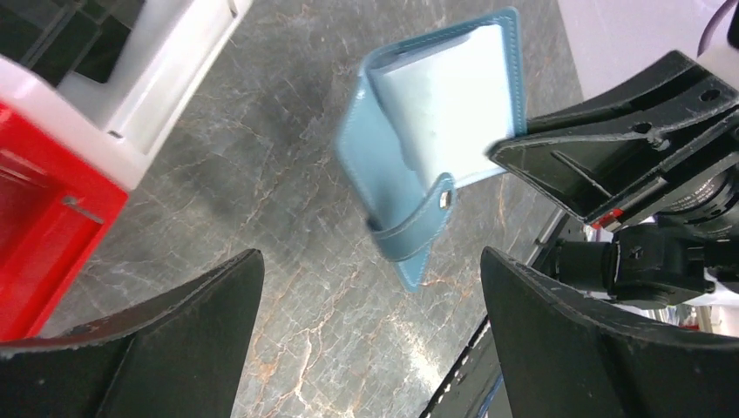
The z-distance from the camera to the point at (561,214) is 52 cm.
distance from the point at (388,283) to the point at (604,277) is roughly 28 cm
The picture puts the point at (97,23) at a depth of 17 cm.
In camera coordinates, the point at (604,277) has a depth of 43 cm.
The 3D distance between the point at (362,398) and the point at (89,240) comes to 21 cm.
